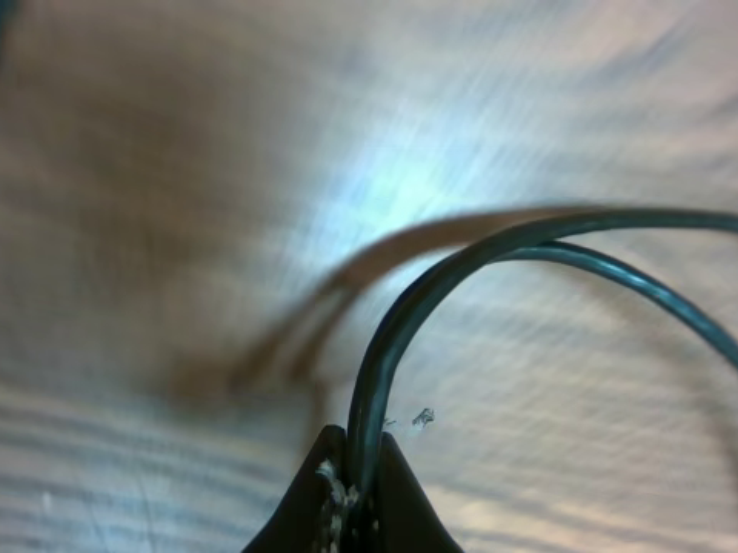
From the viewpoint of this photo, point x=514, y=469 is 0.125 m away.
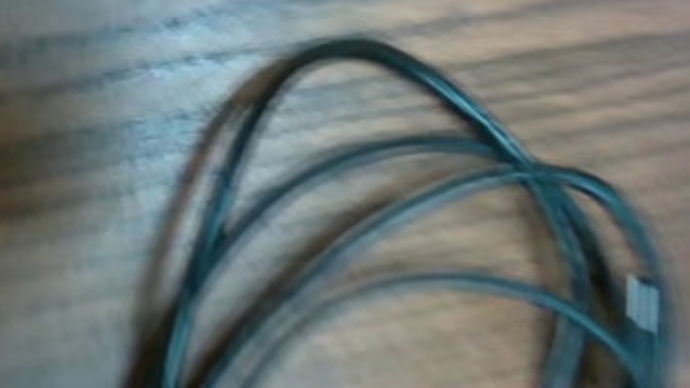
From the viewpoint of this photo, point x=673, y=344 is 0.214 m away.
